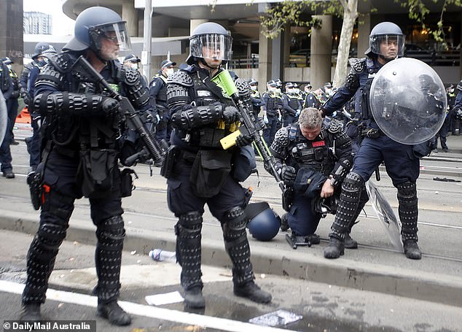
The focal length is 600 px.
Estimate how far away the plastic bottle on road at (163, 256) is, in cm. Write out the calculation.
Opposite edges: (148, 254), (175, 256)
True span ≈ 24.5 cm
Span in the image = √((175 − 148)² + (256 − 254)²) = 27 px
Distance from the camera = focal length × true span / span in the image = 600 × 24.5 / 27 = 544.4 cm
